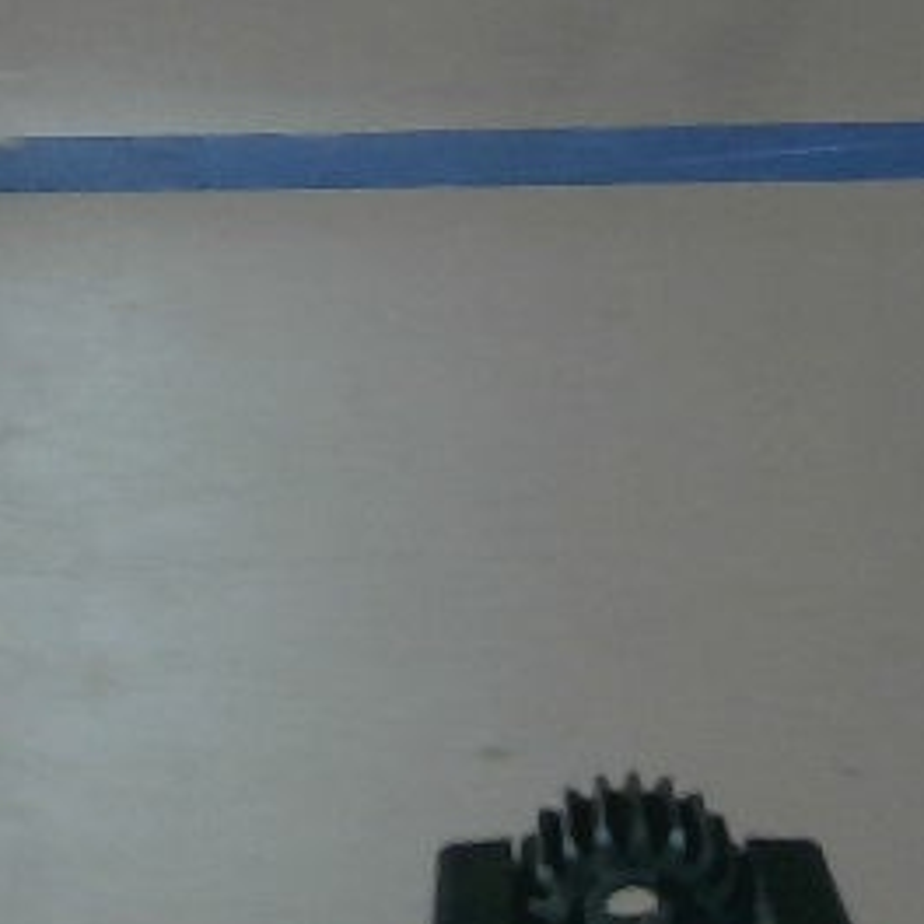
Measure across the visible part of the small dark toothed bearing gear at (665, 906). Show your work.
True size: about 1.9 cm
Edge pixels: (524, 913), (745, 903)
Size in the image = sqrt((745 - 524)^2 + (913 - 903)^2) = 221 px
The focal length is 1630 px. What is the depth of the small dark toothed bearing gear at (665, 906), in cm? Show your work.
Depth = focal length * true size / size in the image = 1630 * 1.9 / 221 = 14.0 cm
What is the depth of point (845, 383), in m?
0.289
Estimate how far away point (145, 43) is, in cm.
28.9
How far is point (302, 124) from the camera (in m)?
0.289
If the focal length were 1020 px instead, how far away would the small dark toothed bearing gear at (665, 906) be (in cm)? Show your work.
Depth = focal length * true size / size in the image = 1020 * 1.9 / 221 = 8.8 cm
